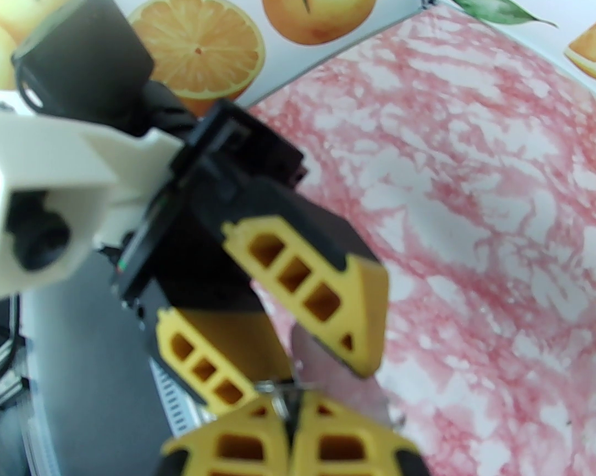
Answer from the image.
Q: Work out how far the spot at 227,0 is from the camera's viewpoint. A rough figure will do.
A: 564 millimeters.
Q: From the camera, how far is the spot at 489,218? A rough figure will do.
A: 411 millimeters.
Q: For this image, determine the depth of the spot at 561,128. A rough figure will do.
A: 419 millimeters.
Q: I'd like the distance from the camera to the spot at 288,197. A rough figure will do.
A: 109 millimeters.
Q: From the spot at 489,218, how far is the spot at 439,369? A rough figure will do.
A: 195 millimeters.
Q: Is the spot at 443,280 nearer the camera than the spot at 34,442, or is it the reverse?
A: The spot at 443,280.
